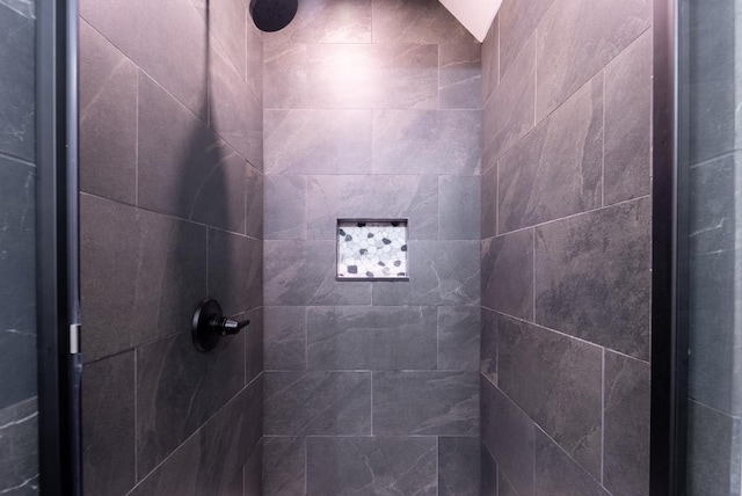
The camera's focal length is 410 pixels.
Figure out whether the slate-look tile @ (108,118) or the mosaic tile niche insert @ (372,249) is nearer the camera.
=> the slate-look tile
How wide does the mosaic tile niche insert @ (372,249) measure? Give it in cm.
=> approx. 27.9 cm
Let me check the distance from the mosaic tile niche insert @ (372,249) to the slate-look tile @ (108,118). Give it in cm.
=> approx. 101.6 cm
